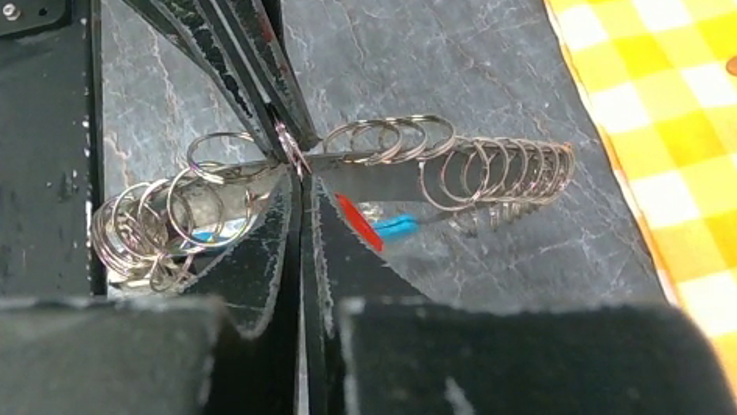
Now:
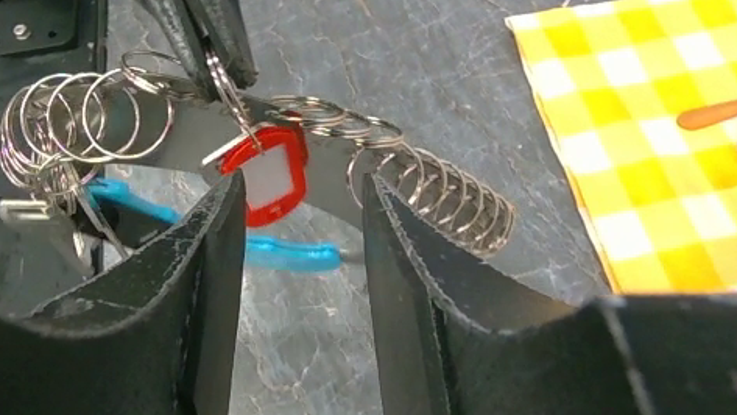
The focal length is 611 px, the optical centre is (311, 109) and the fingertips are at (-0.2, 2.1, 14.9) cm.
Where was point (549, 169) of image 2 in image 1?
[580, 128]
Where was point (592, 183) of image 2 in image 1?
[629, 142]
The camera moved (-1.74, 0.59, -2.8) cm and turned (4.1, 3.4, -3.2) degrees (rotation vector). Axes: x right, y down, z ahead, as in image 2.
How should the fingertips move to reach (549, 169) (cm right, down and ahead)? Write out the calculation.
In image 1: (580, 128)
Lens distortion: small
Corrected for the turn = (580, 128) rotated by (-4.1, -3.4, 3.2) degrees = (536, 185)
Shift in y = 185 - 169 = 16 px
Pixels from centre = 185 - 109 = 76 px
Depth = (focal length * move down - pixels from centre * move ahead) / shift = (611 * 0.59 - 76 * (-2.8)) / 16 = (360.49 - (-212.8)) / 16 = 573.29 / 16 = 35.8 cm
Right of the camera = (x - centre x) * depth / focal length = (549 - 311) * 35.8 / 611 = 13.9 cm
Down from the camera = (y - centre y) * depth / focal length = (169 - 109) * 35.8 / 611 = 3.5 cm
Offset = (right, down, depth) - fingertips = (13.9, 3.5, 35.8) - (-0.2, 2.1, 14.9) = (14.1, 1.4, 20.9) cm
Between the fingers? no
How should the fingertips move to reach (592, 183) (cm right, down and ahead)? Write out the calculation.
In image 1: (629, 142)
Lens distortion: small
Corrected for the turn = (629, 142) rotated by (-4.1, -3.4, 3.2) degrees = (583, 201)
Shift in y = 201 - 183 = 18 px
Pixels from centre = 201 - 109 = 92 px
Depth = (focal length * move down - pixels from centre * move ahead) / shift = (611 * 0.59 - 92 * (-2.8)) / 18 = (360.49 - (-257.6)) / 18 = 618.09 / 18 = 34.3 cm
Right of the camera = (x - centre x) * depth / focal length = (592 - 311) * 34.3 / 611 = 15.8 cm
Down from the camera = (y - centre y) * depth / focal length = (183 - 109) * 34.3 / 611 = 4.2 cm
Offset = (right, down, depth) - fingertips = (15.8, 4.2, 34.3) - (-0.2, 2.1, 14.9) = (16.0, 2.1, 19.4) cm
Between the fingers? no
